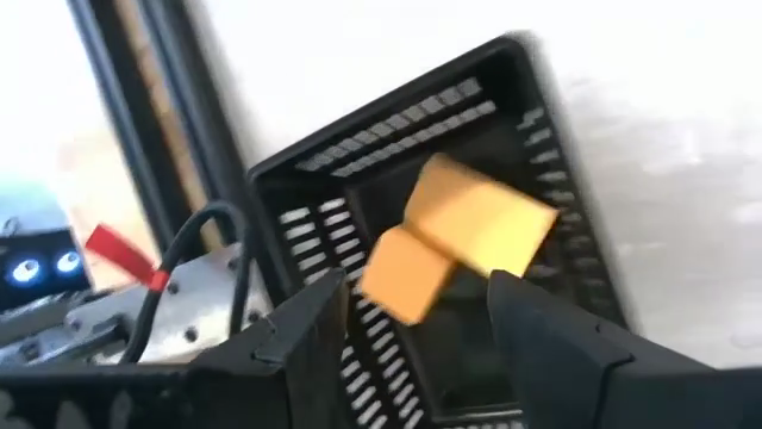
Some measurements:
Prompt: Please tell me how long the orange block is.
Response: 4.9 centimeters

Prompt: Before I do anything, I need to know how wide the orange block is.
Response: 3.1 centimeters

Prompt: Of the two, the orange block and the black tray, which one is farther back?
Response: The black tray

